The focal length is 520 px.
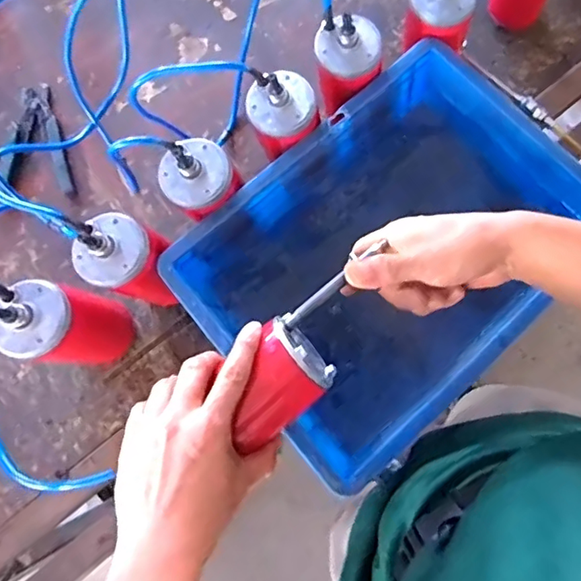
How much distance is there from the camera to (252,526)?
1429 millimetres

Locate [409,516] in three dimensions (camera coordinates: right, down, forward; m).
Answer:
(0.102, 0.183, 0.460)

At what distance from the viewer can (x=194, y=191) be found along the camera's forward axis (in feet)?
1.741

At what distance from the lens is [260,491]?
1470 mm

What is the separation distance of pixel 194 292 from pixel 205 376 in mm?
132

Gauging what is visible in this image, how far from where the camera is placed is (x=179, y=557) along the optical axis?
15.20 inches

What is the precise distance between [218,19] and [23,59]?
0.300 metres

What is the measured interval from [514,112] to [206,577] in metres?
1.246

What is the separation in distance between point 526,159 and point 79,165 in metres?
0.590

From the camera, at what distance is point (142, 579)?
37.4cm

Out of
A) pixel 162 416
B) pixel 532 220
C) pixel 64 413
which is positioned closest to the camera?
pixel 532 220

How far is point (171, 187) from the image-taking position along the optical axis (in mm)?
535

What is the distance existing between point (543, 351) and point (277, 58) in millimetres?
958

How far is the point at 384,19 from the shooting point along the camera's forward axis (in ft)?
2.329

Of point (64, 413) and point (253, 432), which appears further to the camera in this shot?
point (64, 413)

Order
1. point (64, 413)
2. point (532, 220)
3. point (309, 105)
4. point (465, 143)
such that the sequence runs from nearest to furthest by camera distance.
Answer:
point (532, 220)
point (309, 105)
point (465, 143)
point (64, 413)

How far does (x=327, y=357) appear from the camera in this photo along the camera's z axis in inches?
23.14

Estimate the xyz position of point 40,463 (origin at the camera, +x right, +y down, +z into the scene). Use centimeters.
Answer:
(-29.0, 19.6, 68.9)

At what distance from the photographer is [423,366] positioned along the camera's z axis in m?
0.575

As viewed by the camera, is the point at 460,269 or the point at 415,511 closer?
the point at 460,269

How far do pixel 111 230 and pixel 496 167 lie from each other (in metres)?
0.436

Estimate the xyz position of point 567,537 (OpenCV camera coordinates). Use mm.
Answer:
(155, 135, 300)
